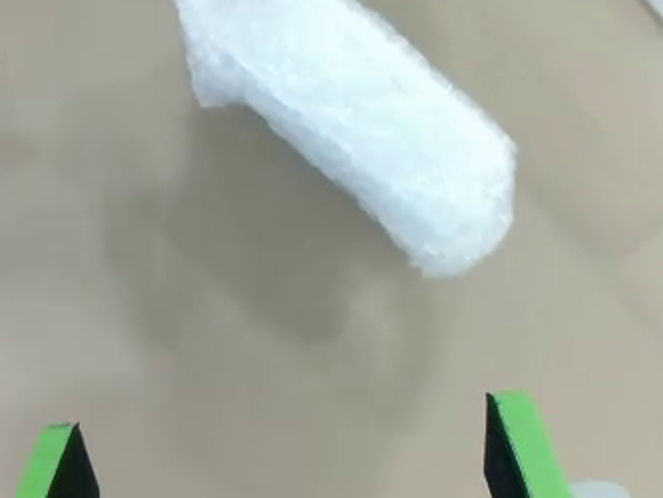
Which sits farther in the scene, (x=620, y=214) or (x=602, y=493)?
(x=620, y=214)

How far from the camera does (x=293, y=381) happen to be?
0.38 m

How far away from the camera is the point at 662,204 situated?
0.39 metres

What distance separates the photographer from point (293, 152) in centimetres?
36.5

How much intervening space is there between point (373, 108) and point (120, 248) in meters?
0.16

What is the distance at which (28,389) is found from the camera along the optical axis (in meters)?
0.37

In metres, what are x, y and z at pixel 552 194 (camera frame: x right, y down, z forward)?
(0.121, -0.029, 0.383)

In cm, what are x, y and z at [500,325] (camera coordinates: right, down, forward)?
(9.3, 4.2, 39.0)

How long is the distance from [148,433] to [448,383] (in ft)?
0.55

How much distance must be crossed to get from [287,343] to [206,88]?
0.14 m

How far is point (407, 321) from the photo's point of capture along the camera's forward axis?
38.4cm

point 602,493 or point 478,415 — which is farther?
point 478,415

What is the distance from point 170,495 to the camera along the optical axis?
38.4 centimetres

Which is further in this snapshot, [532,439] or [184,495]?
[184,495]

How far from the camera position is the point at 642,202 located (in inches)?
15.31

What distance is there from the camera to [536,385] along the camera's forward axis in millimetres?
397

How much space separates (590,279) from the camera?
0.39m

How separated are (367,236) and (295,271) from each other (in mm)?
41

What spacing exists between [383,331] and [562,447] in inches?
5.28

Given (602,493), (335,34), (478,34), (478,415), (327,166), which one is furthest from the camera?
(478,415)

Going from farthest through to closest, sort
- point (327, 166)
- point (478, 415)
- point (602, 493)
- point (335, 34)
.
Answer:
point (478, 415) > point (327, 166) > point (335, 34) > point (602, 493)

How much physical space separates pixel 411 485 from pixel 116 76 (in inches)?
10.84

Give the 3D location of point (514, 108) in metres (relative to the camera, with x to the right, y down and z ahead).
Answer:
(0.098, -0.074, 0.374)
